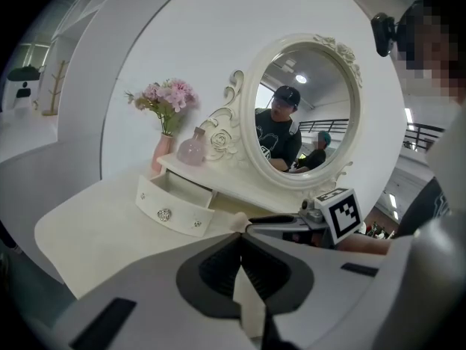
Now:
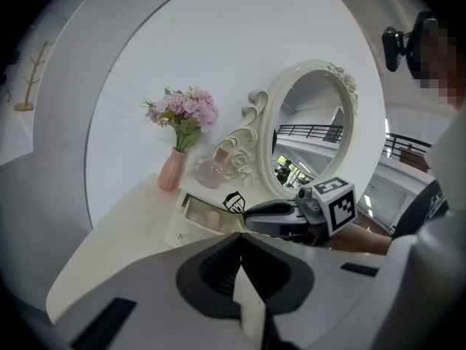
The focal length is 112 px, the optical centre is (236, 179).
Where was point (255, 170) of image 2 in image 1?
[241, 150]
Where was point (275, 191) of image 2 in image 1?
[264, 173]
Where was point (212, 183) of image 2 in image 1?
[191, 161]
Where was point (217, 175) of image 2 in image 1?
[196, 153]
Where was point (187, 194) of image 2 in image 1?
[167, 170]
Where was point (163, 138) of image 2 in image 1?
[159, 128]
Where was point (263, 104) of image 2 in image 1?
[240, 83]
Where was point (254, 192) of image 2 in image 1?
[241, 173]
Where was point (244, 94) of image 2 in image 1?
[227, 77]
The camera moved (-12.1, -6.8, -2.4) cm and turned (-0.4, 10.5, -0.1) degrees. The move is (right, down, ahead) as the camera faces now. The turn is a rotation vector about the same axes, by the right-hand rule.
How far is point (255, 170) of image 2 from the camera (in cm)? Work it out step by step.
Same point in image 1: (241, 150)
Lens distortion: small
With the camera's turn undone = (241, 150) rotated by (0.4, -10.5, 0.1) degrees = (220, 149)
Disparity in x = 220 − 255 = -35 px
Pixels from centre = 220 − 236 = -16 px
Depth = (focal length × move right − pixels from centre × move ahead) ÷ disparity = (112 × (-12.1) − (-16) × (-2.4)) ÷ (-35) = (-1355.2 − 38.4) ÷ (-35) = -1393.6 ÷ (-35) = 39.8 cm
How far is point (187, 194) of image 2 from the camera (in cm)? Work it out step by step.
Same point in image 1: (167, 170)
Lens distortion: too large to triangulate
Estimated depth ≈ 27.3 cm
